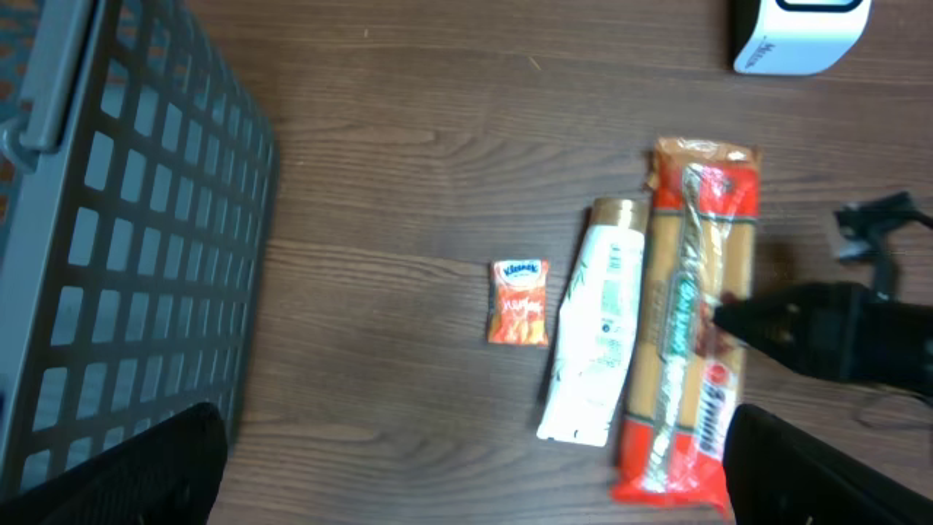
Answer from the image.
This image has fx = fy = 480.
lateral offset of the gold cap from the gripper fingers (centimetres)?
12.8 cm to the right
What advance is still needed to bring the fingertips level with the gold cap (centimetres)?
31.5 cm
